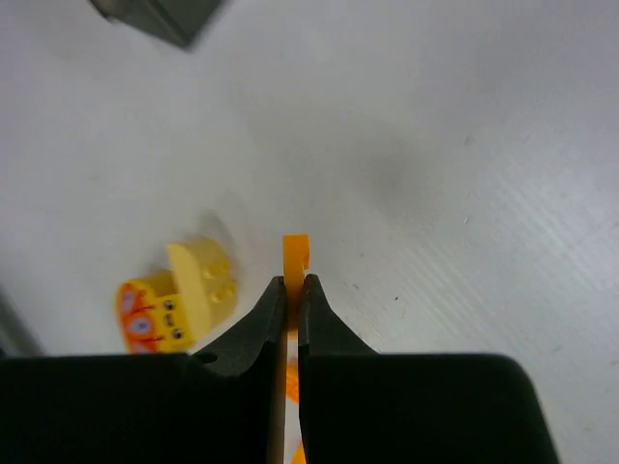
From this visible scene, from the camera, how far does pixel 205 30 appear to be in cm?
24.4

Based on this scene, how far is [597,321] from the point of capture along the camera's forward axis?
0.191 meters

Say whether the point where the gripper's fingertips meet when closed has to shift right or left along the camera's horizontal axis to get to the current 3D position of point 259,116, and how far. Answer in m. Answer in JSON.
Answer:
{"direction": "left", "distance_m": 0.027}

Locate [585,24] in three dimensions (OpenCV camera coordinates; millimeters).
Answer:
(129, -99, 178)

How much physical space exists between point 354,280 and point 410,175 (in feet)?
0.230

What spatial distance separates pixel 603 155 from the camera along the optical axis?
182mm

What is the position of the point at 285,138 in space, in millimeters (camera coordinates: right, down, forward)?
(-16, -59, 235)

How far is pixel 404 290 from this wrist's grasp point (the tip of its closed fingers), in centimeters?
9.5

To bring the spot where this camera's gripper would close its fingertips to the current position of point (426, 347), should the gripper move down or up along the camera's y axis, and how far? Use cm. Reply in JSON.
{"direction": "down", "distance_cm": 4.7}

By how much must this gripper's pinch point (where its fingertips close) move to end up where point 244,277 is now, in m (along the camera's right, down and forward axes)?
(-0.040, 0.010, 0.108)

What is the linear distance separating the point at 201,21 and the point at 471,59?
0.534 feet

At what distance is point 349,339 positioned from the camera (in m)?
0.085

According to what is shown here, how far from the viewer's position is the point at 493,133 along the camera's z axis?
197 millimetres

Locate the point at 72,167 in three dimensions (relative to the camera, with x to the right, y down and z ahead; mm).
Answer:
(-189, -53, 299)

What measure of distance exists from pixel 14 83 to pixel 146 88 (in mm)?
135

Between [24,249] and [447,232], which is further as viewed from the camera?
[24,249]

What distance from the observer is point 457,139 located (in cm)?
20.3

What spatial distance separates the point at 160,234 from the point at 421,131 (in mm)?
192

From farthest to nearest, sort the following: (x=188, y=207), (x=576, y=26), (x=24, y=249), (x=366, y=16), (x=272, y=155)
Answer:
(x=24, y=249) → (x=188, y=207) → (x=272, y=155) → (x=366, y=16) → (x=576, y=26)

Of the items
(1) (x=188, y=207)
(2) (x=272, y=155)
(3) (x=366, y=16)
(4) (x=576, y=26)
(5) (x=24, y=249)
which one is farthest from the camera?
(5) (x=24, y=249)

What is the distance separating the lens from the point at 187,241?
0.885ft

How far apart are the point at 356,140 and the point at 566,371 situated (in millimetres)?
168

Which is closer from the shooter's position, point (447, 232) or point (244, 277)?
point (447, 232)

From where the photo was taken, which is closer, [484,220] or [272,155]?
[484,220]

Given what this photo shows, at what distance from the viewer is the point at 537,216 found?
0.195 m

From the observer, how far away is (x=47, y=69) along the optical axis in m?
0.295

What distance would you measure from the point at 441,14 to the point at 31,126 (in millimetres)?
318
